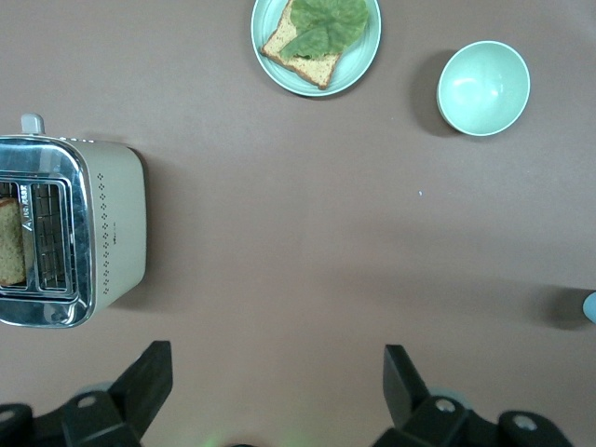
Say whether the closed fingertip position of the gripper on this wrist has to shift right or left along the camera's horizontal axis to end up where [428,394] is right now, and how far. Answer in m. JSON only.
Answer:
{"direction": "right", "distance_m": 0.052}

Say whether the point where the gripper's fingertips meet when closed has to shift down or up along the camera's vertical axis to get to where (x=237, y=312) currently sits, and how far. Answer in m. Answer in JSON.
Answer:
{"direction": "down", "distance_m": 0.092}

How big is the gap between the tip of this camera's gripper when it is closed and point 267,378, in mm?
560

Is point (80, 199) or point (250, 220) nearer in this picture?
point (80, 199)

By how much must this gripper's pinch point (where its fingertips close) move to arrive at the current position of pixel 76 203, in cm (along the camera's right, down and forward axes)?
(-27.0, -9.2, 28.4)

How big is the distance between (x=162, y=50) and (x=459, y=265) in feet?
2.020

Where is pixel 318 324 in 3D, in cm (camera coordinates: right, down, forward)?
(3.3, 17.6, 65.5)

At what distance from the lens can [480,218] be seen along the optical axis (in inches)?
24.23

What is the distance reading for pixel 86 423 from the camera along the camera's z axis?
0.306 ft

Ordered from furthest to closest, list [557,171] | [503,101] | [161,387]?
[557,171] > [503,101] > [161,387]

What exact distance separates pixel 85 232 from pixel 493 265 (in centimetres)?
63.9

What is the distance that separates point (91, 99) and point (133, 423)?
625 mm

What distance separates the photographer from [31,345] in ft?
2.209

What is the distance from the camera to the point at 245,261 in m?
0.638

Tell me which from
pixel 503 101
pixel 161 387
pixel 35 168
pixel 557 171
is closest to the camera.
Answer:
pixel 161 387

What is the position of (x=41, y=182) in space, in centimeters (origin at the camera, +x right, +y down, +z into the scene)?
(-32.1, -5.6, 44.2)

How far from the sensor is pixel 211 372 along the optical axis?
676mm

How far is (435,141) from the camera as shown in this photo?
59.5 cm

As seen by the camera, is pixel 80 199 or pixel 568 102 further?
pixel 568 102

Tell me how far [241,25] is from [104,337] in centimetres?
60.1

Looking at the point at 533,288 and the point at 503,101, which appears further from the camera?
the point at 533,288

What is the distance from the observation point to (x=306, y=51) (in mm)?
546

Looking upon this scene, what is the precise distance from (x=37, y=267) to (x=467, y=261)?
2.163ft

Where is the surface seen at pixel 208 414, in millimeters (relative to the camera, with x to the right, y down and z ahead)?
(-179, 362, 692)

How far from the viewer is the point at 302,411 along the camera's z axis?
2.252 feet

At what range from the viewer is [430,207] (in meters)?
0.614

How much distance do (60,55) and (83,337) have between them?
1.621ft
